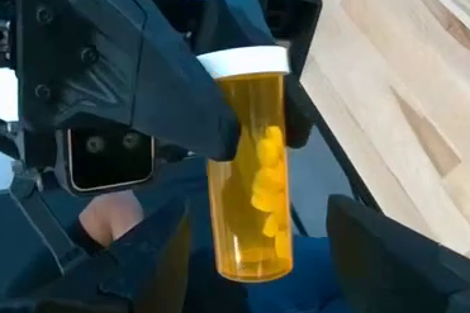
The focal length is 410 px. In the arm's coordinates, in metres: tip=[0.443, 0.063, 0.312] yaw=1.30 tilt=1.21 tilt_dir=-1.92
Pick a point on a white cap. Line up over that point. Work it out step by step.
White cap: pixel (264, 58)
Where the gripper would land: (265, 210)
Offset right in the picture: about -0.009 m
Offset up in the picture: about 0.039 m
Picture right, in the arm's axes = (cos(yaw), sin(yaw)) = (cos(1.30), sin(1.30)) = (0.267, 0.964)
Picture up, in the arm's axes = (-sin(yaw), cos(yaw)) = (-0.964, 0.267)
Move = offset right * picture right + offset up * picture up = -0.009 * (0.267, 0.964) + 0.039 * (-0.964, 0.267) = (-0.040, 0.002) m
New position = tip + move = (0.443, 0.063) + (-0.040, 0.002) = (0.403, 0.065) m
Length of the move = sqrt((-0.040)^2 + 0.002^2) = 0.040 m
Lined up before the move (within 0.02 m)? 0.040 >= 0.02, so no
